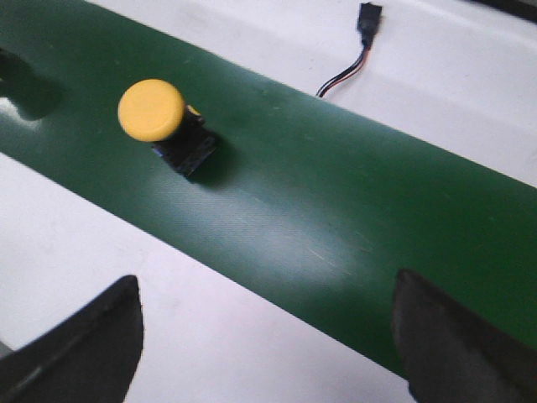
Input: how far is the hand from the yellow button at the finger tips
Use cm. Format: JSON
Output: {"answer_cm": 15.0}
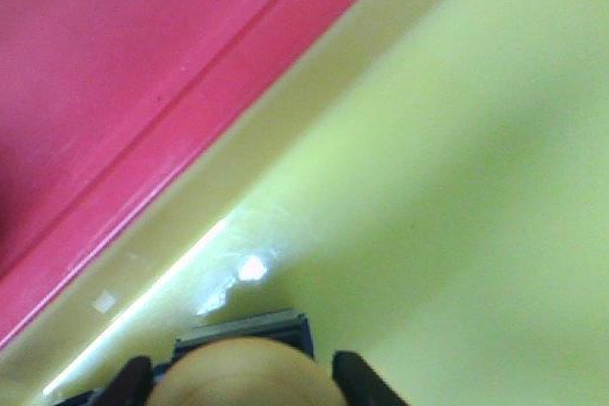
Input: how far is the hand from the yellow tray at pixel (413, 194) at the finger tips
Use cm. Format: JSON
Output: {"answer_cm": 8.9}
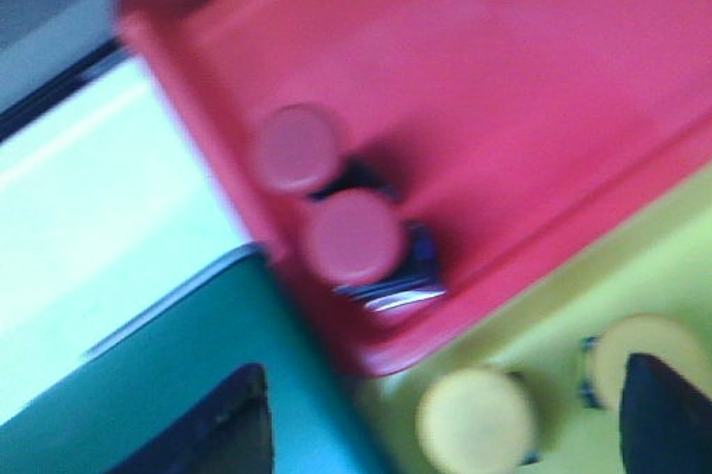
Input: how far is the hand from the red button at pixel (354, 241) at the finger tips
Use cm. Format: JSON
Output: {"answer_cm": 14.4}
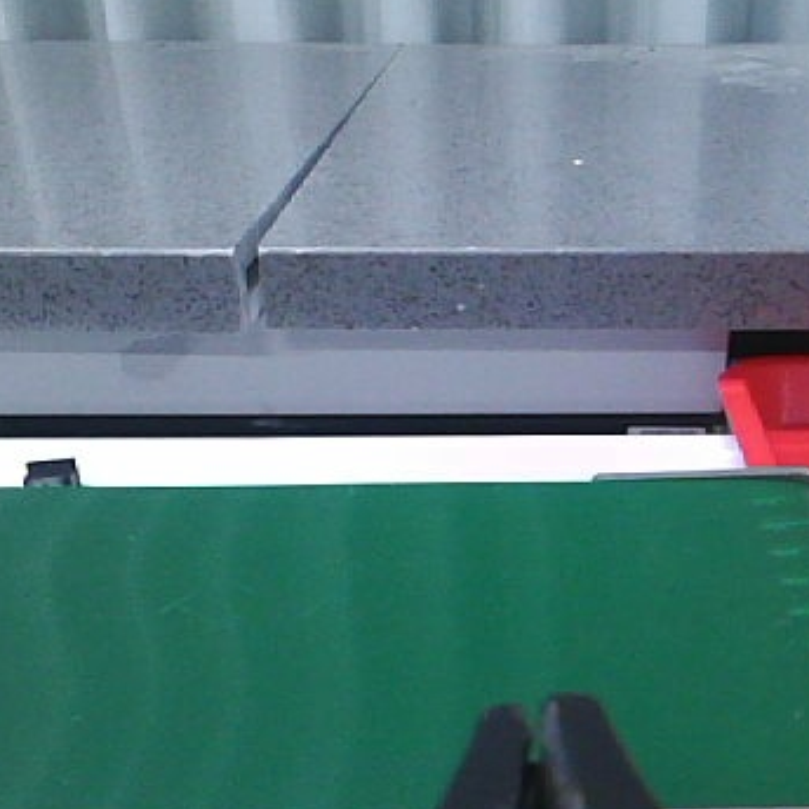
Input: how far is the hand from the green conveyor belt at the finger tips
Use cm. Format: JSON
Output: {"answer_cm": 22.4}
